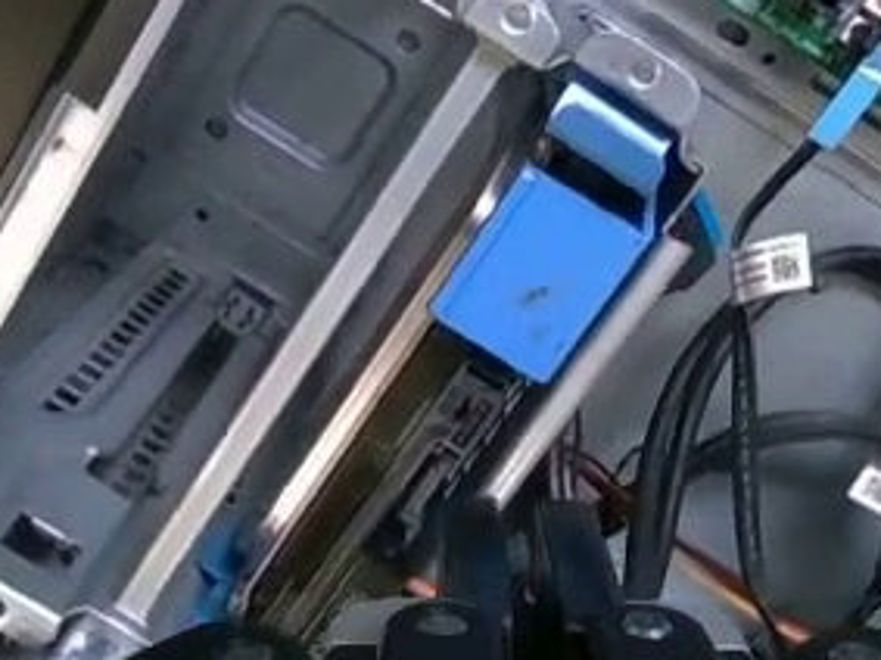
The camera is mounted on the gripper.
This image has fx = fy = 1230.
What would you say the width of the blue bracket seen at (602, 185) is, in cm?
2.1 cm

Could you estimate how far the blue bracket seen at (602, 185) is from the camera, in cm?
17.4 cm

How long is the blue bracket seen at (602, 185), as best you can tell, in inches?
1.6 in

